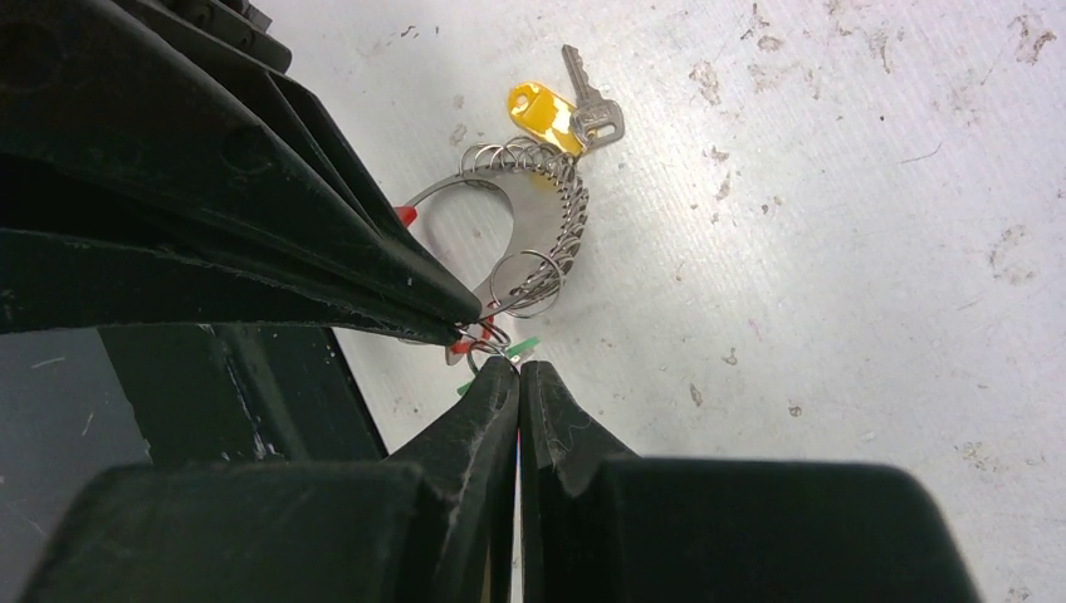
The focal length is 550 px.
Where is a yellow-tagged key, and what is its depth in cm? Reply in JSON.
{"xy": [538, 107], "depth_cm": 26.5}
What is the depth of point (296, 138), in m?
0.126
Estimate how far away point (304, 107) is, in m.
0.144
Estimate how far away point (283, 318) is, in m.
0.115
